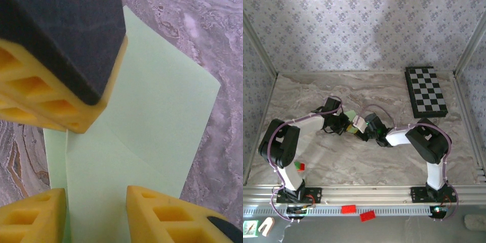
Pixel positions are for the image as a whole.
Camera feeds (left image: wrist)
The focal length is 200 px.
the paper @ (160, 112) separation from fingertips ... 69 mm
